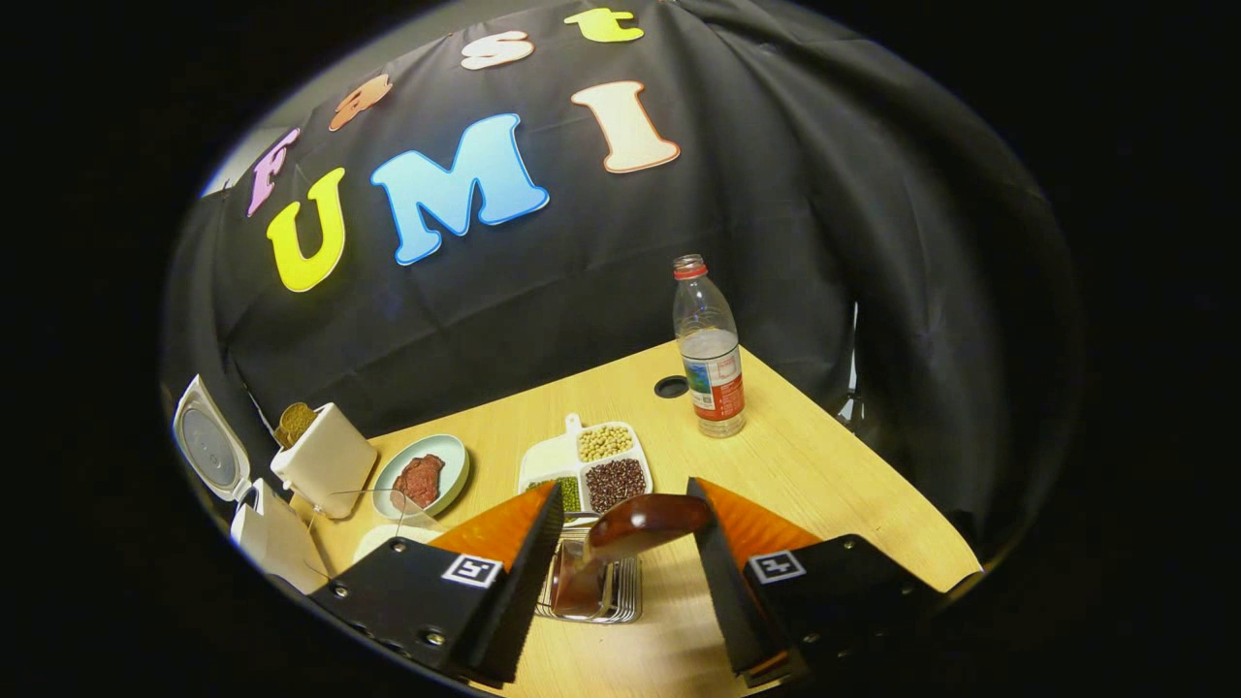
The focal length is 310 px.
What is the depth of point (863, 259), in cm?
42.2
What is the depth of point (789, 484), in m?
0.244
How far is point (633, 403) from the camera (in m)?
0.447
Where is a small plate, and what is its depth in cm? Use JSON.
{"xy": [441, 444], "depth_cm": 45.8}
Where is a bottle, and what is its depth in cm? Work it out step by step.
Location: (704, 326)
Endpoints: (680, 352), (737, 338)
Apparent size = √((737 − 680)² + (352 − 338)²) = 59 px
Actual size ≈ 5.5 cm
Depth = focal length × actual size ÷ apparent size = 310 × 5.5 ÷ 59 = 28.9 cm
